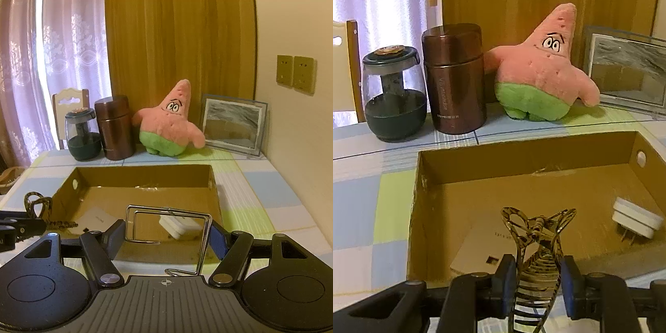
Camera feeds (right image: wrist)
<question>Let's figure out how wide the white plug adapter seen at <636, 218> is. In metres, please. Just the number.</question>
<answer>0.030</answer>
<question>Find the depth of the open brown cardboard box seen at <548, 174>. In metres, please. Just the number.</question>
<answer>0.459</answer>
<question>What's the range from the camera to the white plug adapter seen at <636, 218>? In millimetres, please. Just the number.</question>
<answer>332</answer>
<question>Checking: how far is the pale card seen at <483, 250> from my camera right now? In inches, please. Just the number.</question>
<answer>13.2</answer>
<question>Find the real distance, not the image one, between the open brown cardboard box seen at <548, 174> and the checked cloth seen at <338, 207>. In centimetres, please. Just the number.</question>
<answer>32.6</answer>
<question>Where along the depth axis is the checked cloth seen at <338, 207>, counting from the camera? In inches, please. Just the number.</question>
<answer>14.8</answer>
